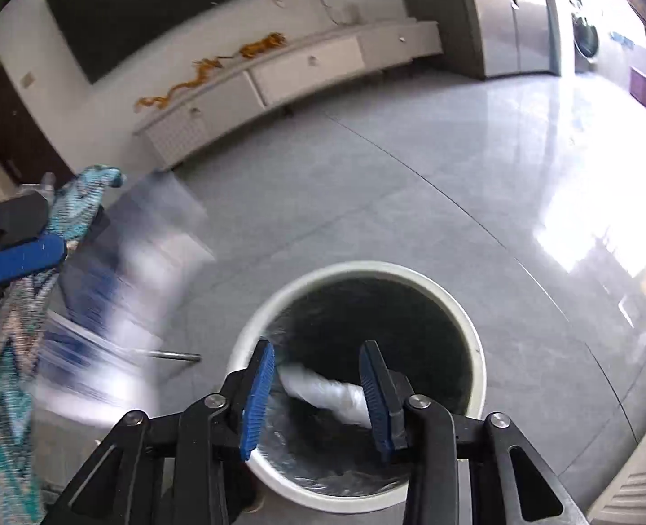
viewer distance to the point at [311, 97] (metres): 1.388
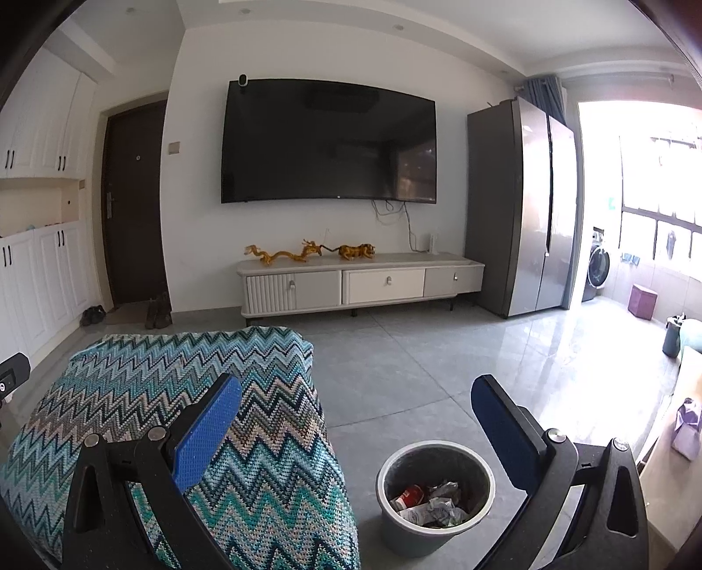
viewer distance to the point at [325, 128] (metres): 1.555
